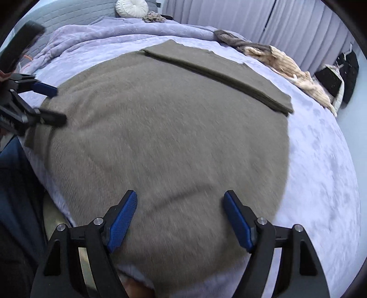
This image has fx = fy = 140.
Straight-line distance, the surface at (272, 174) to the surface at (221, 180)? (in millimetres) 67 millimeters
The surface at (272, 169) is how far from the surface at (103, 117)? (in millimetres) 206 millimeters
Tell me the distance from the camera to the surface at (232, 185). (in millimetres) 122 millimeters
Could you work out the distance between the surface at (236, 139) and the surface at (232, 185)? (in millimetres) 59 millimeters
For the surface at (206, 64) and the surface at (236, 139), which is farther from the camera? The surface at (206, 64)
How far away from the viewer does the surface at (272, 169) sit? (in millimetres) 136 millimeters
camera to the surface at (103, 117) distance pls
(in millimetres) 147 millimeters
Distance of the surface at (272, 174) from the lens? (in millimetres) 132 millimeters
